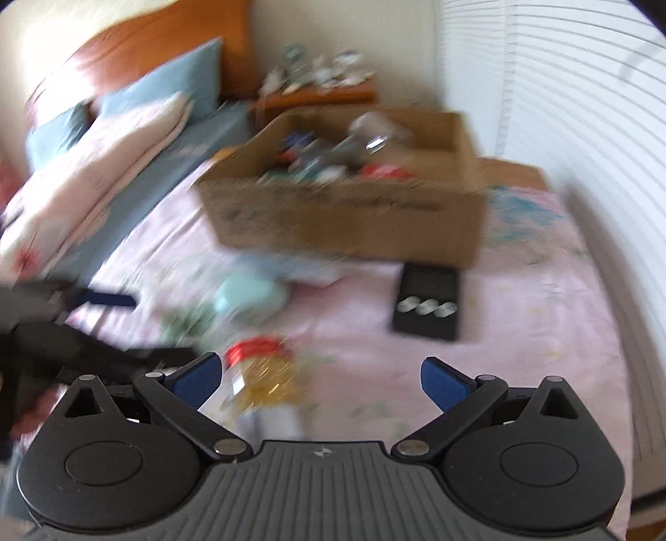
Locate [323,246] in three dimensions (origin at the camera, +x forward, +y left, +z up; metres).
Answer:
(0.268, -0.001, 0.034)

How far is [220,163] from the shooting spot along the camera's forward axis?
11.48 inches

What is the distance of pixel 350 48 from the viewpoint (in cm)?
111.6

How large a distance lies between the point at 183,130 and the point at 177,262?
38.01 inches

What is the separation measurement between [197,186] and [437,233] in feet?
0.688

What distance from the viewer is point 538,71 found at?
38.0 cm

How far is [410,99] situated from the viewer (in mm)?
1281

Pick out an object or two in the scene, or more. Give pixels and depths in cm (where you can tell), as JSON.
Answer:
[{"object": "folded quilt", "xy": [95, 166], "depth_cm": 64.3}, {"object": "red band", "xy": [258, 348]}, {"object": "cardboard box", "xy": [354, 224], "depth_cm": 24.2}, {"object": "mint green case", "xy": [249, 297], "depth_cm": 23.2}, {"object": "black pocket scale", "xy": [428, 301], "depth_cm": 22.2}]

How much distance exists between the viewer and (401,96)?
4.180 feet

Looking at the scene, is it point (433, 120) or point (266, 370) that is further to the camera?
point (433, 120)

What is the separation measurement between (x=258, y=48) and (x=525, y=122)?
1.230 m

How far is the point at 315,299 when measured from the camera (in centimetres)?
24.9

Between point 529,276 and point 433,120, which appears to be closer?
point 529,276

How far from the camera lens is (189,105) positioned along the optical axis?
97.1cm

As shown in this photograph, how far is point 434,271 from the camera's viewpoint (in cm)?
24.1

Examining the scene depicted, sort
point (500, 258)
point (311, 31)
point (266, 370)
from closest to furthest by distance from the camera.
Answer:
point (266, 370)
point (500, 258)
point (311, 31)

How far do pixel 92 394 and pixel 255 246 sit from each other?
0.234 meters

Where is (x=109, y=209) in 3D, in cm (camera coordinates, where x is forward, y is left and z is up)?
(64.5, 54.7, 19.7)
